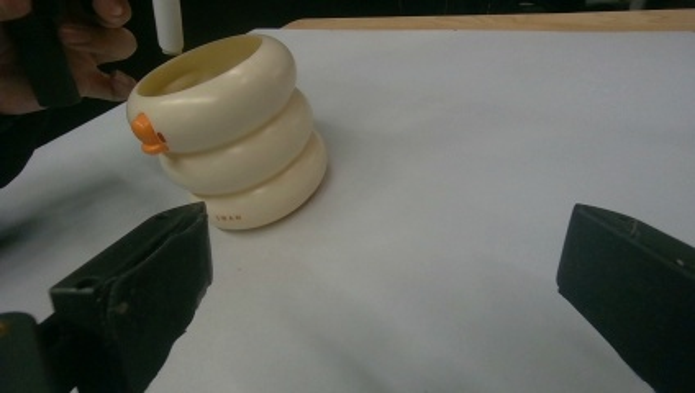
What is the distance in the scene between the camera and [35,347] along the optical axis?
0.167 feet

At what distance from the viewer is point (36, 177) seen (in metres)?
0.404

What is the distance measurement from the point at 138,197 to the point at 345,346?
24.6 cm

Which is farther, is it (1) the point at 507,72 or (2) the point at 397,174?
(1) the point at 507,72

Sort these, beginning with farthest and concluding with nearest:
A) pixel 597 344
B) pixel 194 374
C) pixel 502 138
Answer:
1. pixel 502 138
2. pixel 194 374
3. pixel 597 344

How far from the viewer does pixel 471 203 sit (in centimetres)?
20.8

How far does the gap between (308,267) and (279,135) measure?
0.256 feet

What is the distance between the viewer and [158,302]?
0.068 metres

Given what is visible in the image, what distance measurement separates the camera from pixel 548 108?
0.254m

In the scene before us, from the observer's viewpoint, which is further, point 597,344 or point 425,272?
point 425,272

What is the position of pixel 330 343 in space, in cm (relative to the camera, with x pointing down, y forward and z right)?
(6.9, 16.8, -0.8)

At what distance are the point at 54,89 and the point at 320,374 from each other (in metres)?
0.235

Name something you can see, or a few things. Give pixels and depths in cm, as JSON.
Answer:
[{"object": "holder", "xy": [233, 130], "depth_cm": 18.7}]

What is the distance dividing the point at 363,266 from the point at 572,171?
134 mm

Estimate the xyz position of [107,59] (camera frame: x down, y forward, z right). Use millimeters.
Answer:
(-91, 237, -160)

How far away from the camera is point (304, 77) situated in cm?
41.6

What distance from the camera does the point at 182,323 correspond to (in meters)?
0.076

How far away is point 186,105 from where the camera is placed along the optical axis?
175mm
